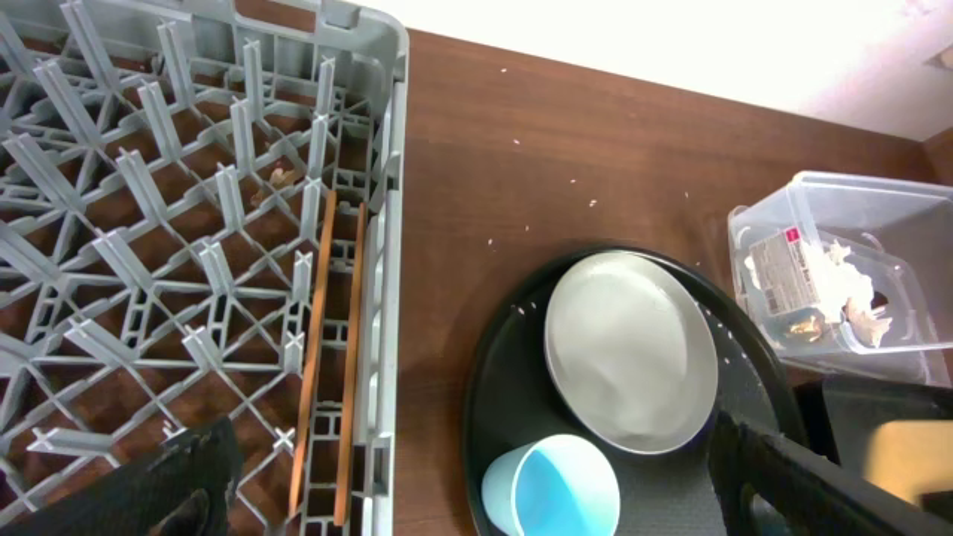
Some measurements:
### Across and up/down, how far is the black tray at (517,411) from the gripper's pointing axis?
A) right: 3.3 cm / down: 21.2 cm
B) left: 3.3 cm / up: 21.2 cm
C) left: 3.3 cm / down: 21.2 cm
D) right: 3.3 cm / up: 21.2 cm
A

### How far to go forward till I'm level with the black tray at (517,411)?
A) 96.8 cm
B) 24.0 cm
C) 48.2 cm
B

